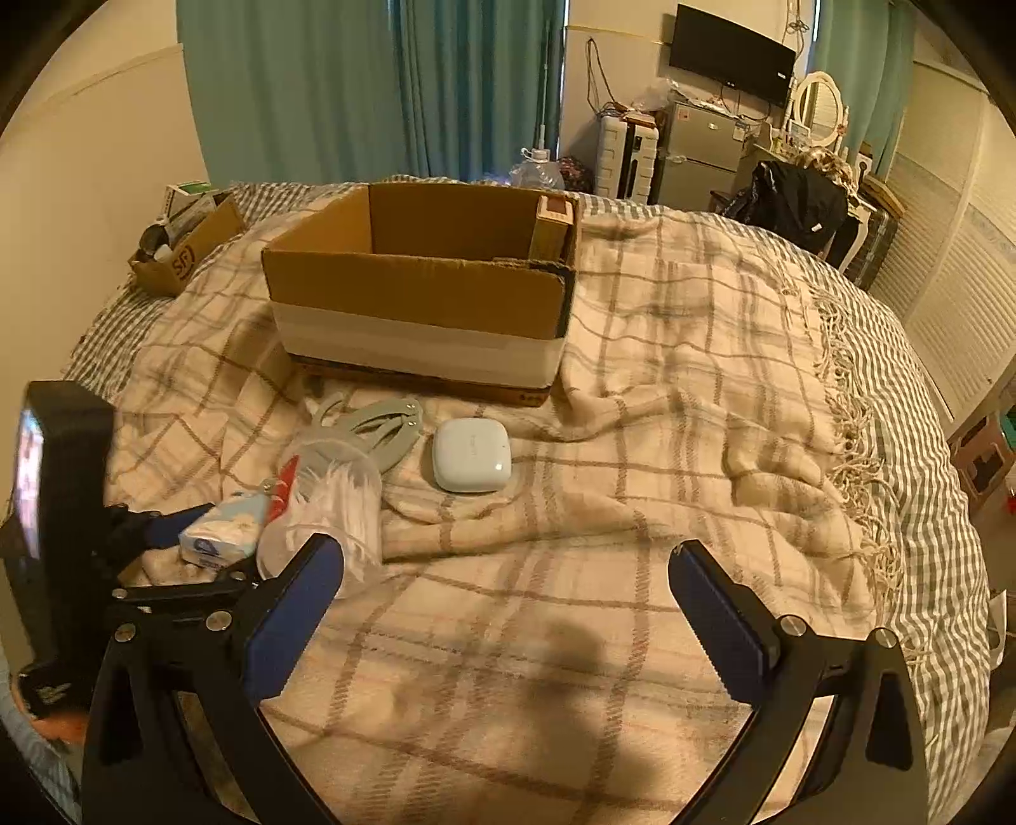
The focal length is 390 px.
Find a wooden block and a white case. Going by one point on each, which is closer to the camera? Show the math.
Wooden block: at (550, 235), depth ≈ 28.9 cm
White case: at (472, 454), depth ≈ 23.8 cm
Compare the depths: 23.8 < 28.9
Answer: white case
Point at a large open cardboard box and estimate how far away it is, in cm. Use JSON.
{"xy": [419, 292], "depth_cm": 22.1}
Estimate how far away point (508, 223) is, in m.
0.351
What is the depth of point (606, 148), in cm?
148.9
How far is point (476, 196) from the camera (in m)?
0.334
